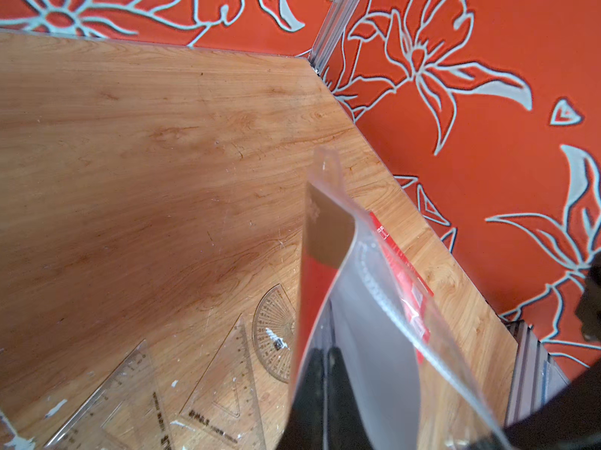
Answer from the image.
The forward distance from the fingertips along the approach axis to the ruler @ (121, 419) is 3.9cm.
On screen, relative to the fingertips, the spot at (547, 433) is lower.
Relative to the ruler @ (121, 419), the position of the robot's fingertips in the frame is higher.
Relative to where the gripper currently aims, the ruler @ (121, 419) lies 14.7cm left and 11.6cm down.
